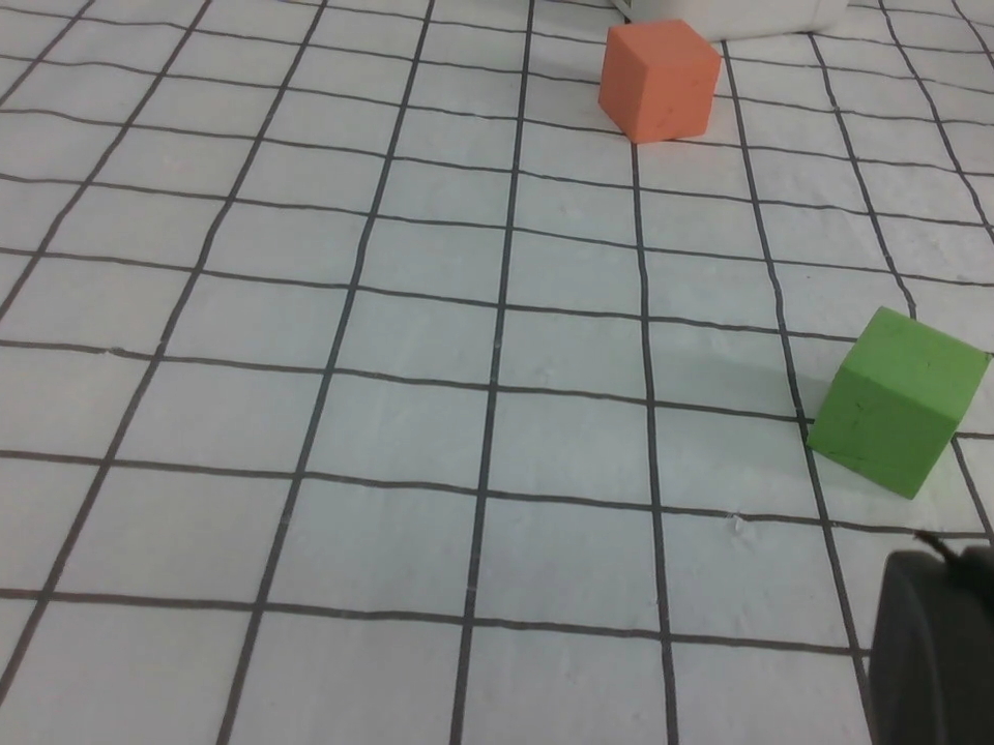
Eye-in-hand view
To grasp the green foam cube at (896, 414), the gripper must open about 3 cm.
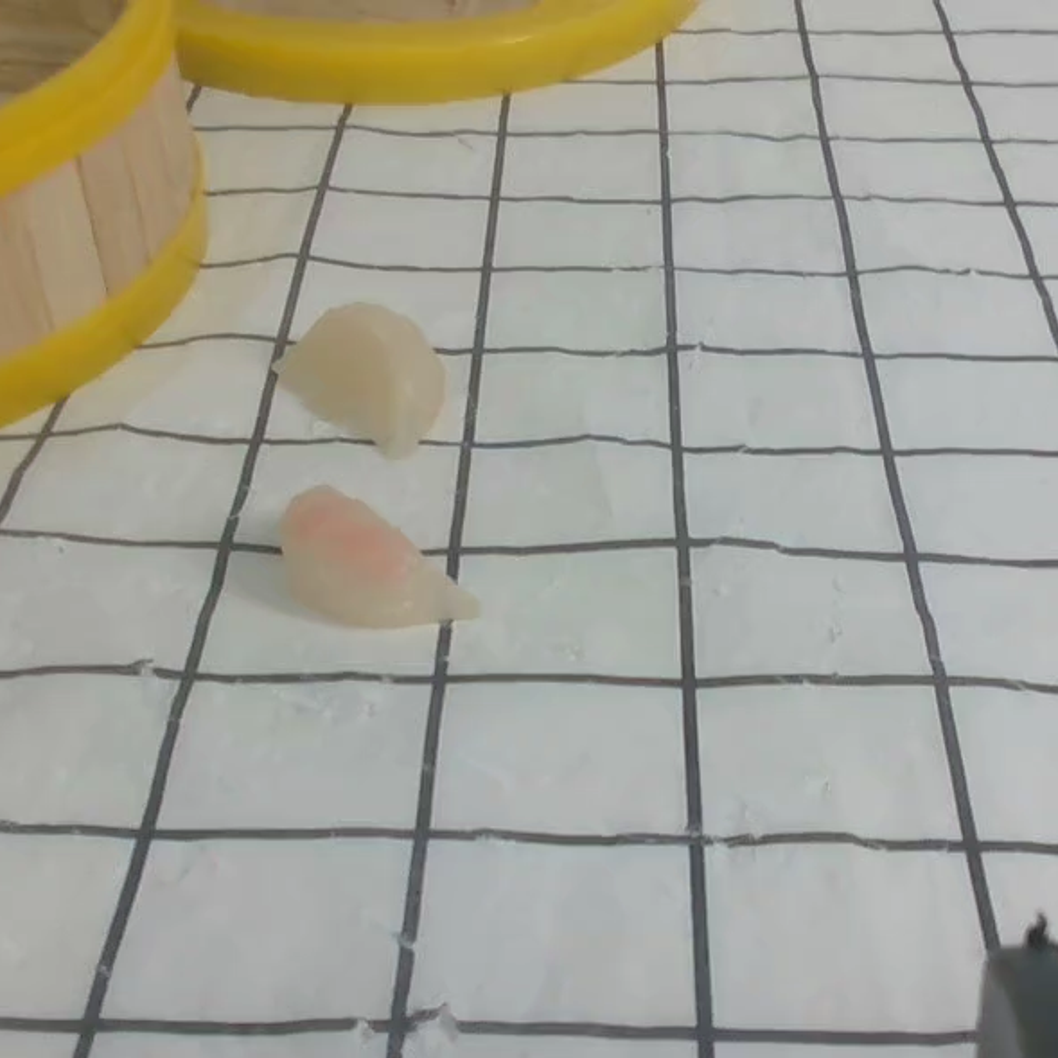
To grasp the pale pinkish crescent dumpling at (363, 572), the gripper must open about 2 cm.
